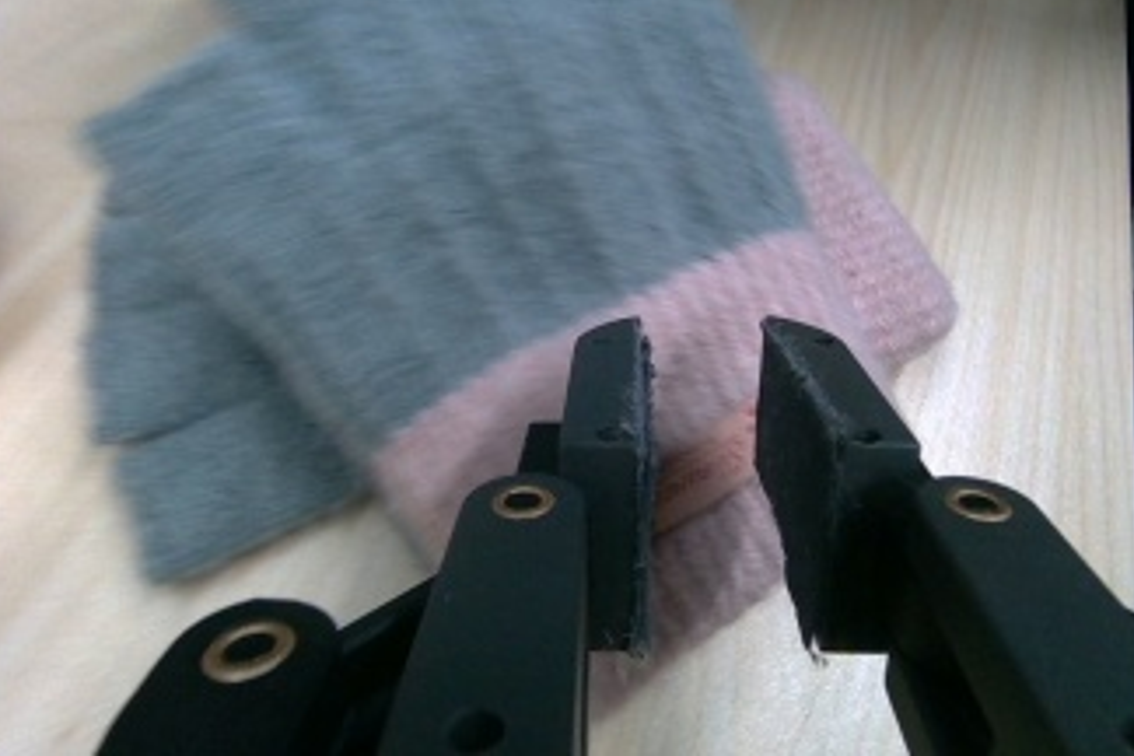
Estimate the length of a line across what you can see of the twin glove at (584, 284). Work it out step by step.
Real span ≈ 17.3 cm
Edges: (97, 277), (951, 291)
Span in pixels = √((951 − 97)² + (291 − 277)²) = 854 px
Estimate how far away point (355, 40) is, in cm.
12.6
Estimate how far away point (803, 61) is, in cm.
21.2
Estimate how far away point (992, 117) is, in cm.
21.4
